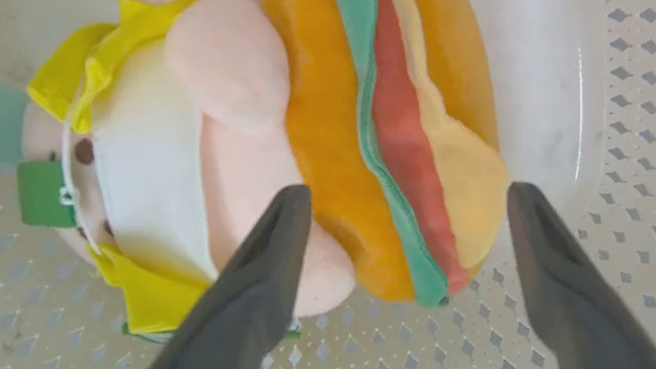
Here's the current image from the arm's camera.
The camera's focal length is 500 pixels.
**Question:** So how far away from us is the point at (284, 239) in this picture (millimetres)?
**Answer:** Depth: 96 mm.

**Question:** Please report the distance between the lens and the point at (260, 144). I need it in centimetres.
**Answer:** Approximately 15 cm.

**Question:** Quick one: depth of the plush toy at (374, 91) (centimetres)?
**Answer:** The depth is 14 cm.

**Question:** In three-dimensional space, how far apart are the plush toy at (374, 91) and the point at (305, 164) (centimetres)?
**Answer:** Around 3 cm.

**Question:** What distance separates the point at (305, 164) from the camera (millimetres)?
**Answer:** Depth: 151 mm.

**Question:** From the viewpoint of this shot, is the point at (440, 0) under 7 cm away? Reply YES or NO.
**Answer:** NO

